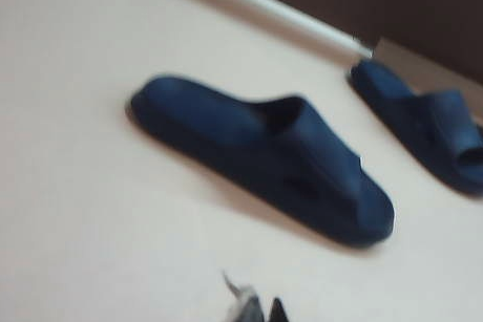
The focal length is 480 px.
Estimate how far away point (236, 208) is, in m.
0.42
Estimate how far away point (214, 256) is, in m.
0.37
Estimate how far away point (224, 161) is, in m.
0.44
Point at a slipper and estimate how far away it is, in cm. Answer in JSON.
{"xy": [273, 147], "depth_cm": 42.5}
